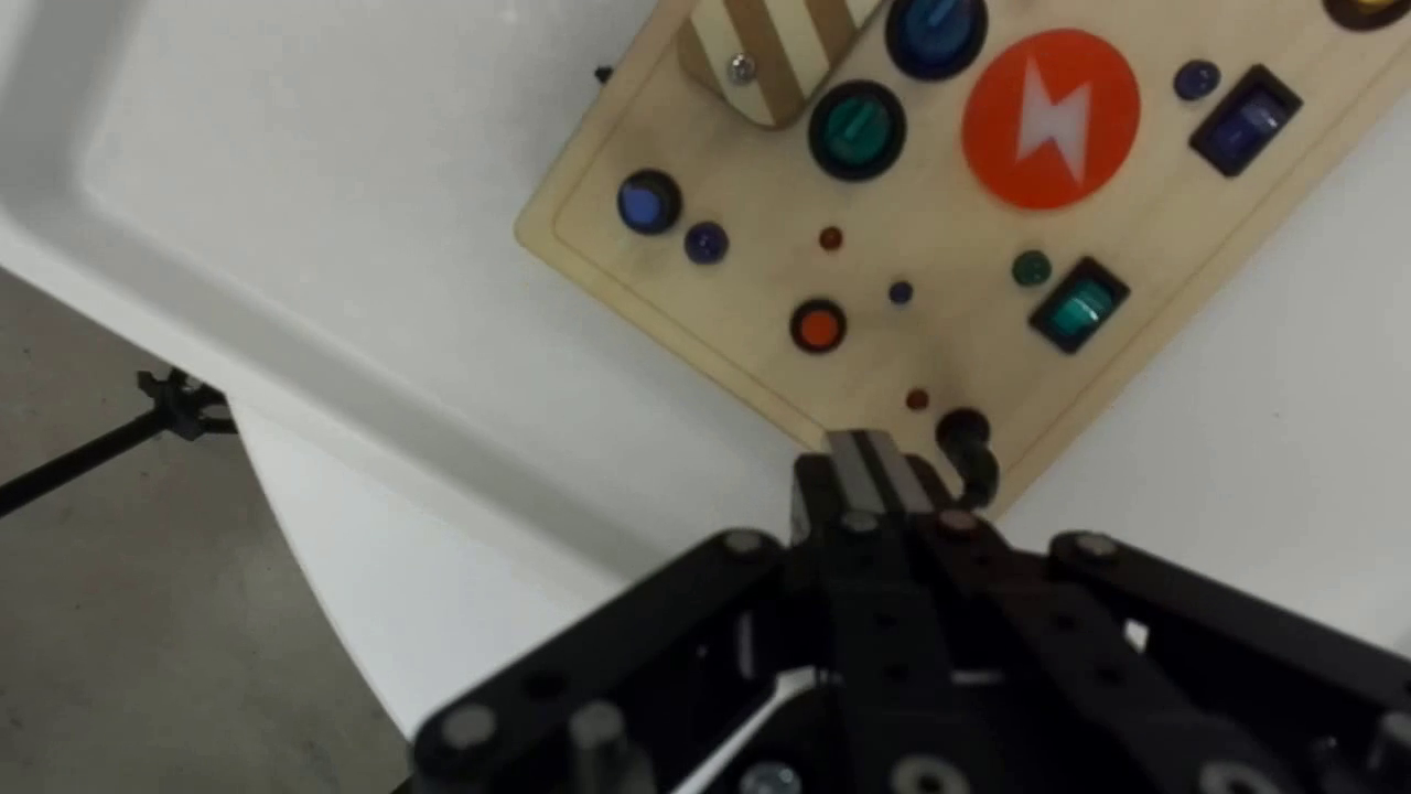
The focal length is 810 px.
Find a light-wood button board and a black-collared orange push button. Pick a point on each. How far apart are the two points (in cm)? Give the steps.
Light-wood button board: pixel (750, 304), depth ≈ 20.3 cm
Black-collared orange push button: pixel (819, 328), depth ≈ 19.9 cm
Offset in the image plane ≈ 1.8 cm
Depth offset = 20.3 - 19.9 = 0.4 cm
Distance = √(offset in the image plane² + depth offset²) = √(1.8² + 0.4²) = 1.8 cm
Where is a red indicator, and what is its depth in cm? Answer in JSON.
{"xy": [918, 400], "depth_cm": 20.8}
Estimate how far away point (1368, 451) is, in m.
0.240
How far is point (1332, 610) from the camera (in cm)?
25.8
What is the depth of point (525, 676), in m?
0.094
